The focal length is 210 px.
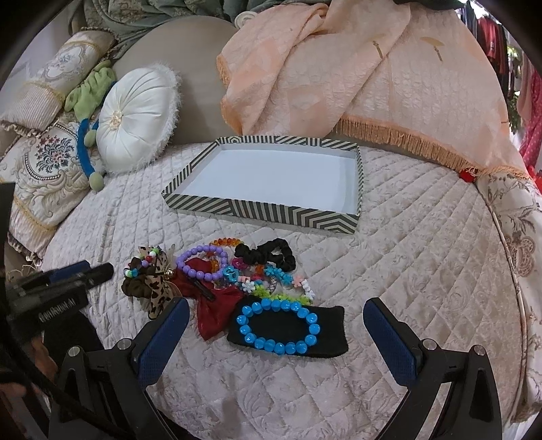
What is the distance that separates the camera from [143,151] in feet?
1.574

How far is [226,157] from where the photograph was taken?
0.457 metres

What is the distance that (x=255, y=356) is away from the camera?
180mm

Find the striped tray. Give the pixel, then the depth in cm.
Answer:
(264, 212), 28.8 cm

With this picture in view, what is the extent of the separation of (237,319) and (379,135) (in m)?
0.475

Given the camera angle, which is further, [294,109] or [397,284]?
[294,109]

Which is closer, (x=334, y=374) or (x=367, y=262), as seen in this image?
(x=334, y=374)

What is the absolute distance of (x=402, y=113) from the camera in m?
0.341

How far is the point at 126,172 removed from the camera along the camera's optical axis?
0.527 m

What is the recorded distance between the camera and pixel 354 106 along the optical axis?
370 mm

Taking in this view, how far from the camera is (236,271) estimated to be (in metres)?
0.239

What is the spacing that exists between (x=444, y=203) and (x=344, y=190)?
0.683ft

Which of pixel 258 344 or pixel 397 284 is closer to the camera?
pixel 258 344

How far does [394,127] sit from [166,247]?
525mm

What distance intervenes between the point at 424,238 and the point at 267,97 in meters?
0.451

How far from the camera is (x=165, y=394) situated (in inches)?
6.12

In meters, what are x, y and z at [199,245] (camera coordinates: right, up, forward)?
(-0.097, -0.007, 0.265)

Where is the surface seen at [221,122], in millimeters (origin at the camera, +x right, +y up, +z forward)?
(-157, 361, 552)
